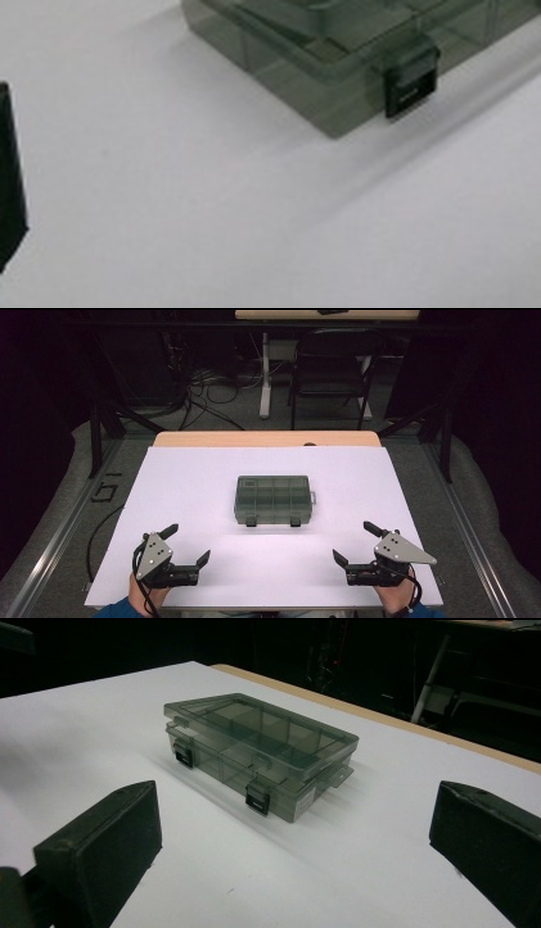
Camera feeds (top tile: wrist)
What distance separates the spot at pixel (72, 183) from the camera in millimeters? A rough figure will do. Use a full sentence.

In this image, the depth of the spot at pixel (72, 183) is roughly 265 mm.

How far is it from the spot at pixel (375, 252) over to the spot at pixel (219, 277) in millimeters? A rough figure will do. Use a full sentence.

A string stretched from the spot at pixel (375, 252) to the spot at pixel (219, 277) would measure 55 mm.

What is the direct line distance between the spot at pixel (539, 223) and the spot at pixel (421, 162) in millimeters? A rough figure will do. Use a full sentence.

The spot at pixel (539, 223) and the spot at pixel (421, 162) sit about 49 mm from each other.

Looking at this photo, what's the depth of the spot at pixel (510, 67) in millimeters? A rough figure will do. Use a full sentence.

The photo places the spot at pixel (510, 67) at a depth of 282 mm.

